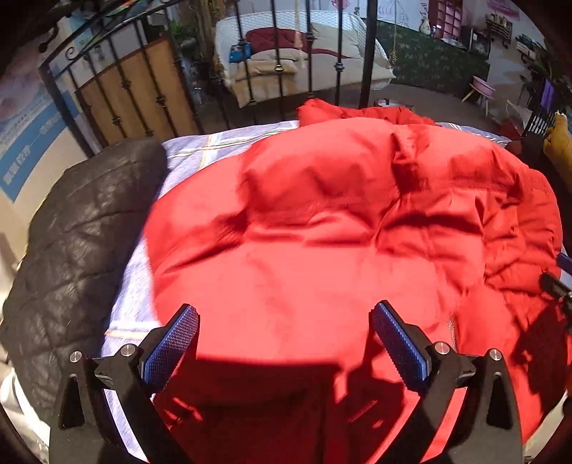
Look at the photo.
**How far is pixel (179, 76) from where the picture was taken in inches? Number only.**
21.4

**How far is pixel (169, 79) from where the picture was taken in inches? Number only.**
21.3

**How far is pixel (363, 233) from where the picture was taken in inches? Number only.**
5.4

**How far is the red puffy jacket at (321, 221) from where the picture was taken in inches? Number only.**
5.3

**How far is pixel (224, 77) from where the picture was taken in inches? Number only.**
37.0

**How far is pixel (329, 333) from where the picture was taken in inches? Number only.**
4.3

